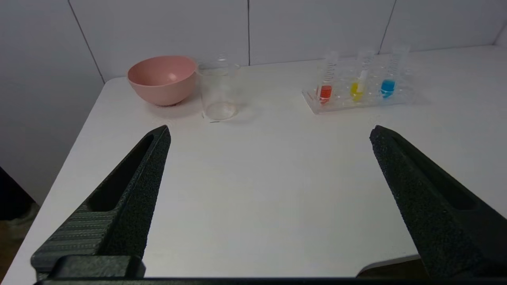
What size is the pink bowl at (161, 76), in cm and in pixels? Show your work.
Actual span ≈ 13.8 cm
Edges: (128, 80), (195, 80)
Apparent span = 195 − 128 = 67 px
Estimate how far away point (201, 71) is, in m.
0.68
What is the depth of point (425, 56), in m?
0.70
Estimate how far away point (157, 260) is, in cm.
32.9
